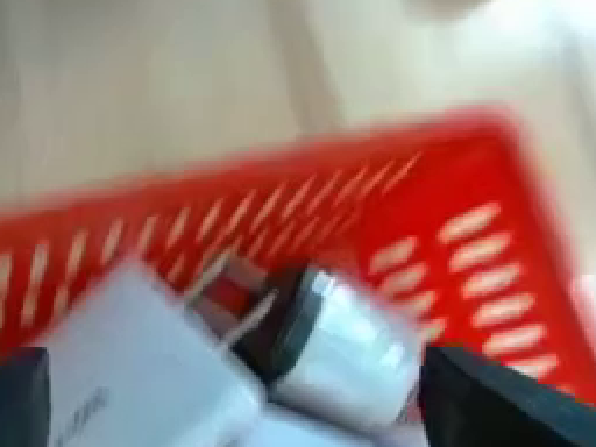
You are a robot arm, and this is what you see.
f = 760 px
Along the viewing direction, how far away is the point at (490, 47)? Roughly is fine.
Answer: 26 cm.
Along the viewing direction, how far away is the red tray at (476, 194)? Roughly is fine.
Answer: 18 cm.
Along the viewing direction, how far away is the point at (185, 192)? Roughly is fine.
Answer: 14 cm.
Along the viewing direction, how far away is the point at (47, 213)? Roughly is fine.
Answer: 12 cm.
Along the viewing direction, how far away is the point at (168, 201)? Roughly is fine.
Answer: 14 cm.
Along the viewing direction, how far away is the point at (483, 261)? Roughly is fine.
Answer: 18 cm.
